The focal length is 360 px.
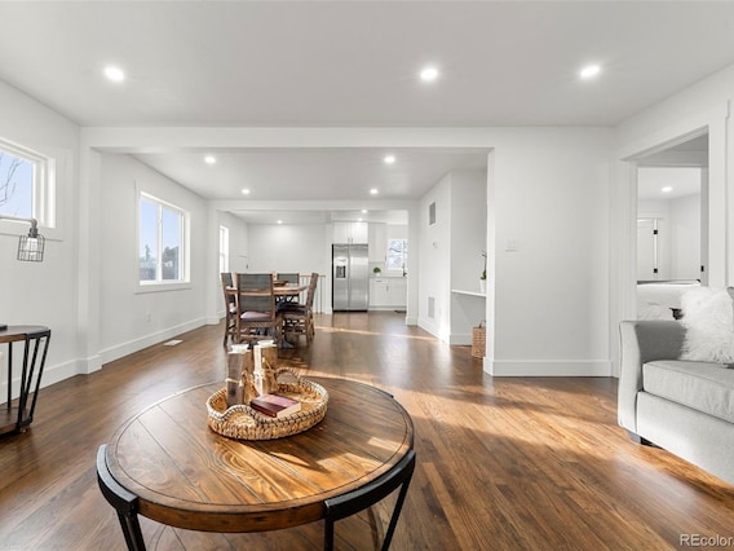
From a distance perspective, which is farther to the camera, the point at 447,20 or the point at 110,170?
the point at 110,170

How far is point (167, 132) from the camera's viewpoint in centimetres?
326

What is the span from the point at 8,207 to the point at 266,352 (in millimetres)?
2800

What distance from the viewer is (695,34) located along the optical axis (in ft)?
7.06

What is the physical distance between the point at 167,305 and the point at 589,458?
16.7 feet

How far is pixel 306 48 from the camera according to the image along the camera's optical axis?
7.13 feet

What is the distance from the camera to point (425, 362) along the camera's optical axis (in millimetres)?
3871

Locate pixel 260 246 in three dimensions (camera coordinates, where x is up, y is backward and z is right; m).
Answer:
(0.76, -9.37, -2.83)

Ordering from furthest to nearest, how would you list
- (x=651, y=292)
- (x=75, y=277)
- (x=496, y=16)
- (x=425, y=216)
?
(x=425, y=216)
(x=651, y=292)
(x=75, y=277)
(x=496, y=16)

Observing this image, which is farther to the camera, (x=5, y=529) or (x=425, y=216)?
(x=425, y=216)

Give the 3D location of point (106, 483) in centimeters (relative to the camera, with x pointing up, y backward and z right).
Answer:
(-49, -82, -61)

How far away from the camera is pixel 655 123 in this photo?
3066 mm

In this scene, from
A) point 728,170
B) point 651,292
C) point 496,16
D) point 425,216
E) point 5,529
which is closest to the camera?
point 5,529

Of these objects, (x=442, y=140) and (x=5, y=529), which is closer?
(x=5, y=529)

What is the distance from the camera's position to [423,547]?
4.11 ft

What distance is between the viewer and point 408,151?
11.6ft

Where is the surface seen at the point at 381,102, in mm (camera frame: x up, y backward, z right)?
(1376, -2888, 109)

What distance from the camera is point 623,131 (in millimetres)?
3407

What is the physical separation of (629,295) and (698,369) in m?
1.80

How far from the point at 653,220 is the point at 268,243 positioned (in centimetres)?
835

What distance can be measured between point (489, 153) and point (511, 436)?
258 centimetres

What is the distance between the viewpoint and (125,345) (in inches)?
155

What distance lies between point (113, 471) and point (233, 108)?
2.82m
